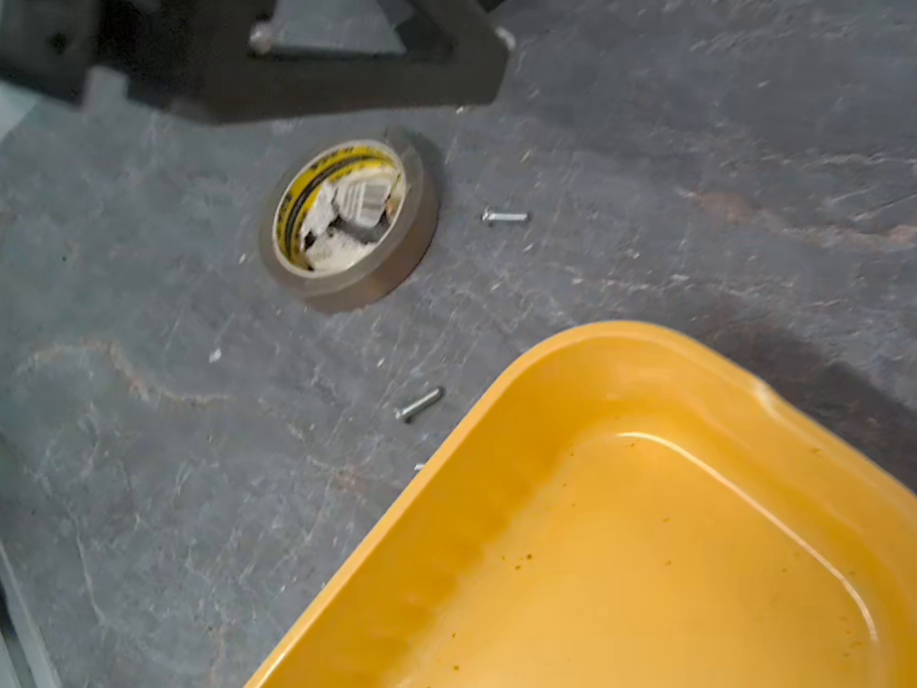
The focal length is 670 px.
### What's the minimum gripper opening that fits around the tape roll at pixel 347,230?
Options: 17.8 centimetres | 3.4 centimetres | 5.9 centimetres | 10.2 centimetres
10.2 centimetres

